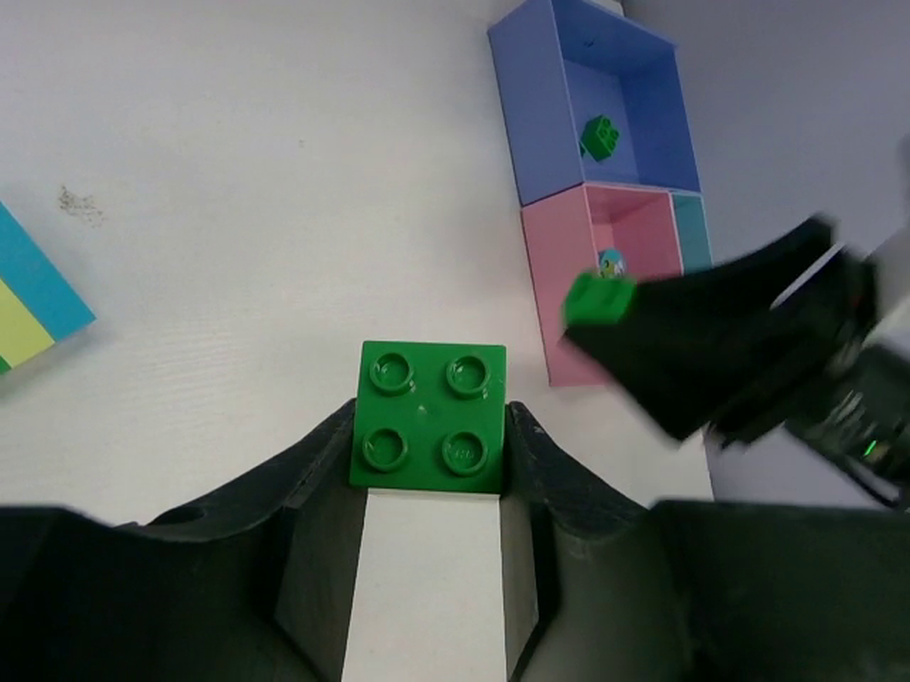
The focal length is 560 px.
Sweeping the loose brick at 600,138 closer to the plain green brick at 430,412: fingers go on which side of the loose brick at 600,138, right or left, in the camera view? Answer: Right.
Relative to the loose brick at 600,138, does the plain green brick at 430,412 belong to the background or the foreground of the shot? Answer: The foreground.
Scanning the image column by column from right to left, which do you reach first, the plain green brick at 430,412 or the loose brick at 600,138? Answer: The loose brick.
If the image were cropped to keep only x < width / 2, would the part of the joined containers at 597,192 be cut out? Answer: Yes.
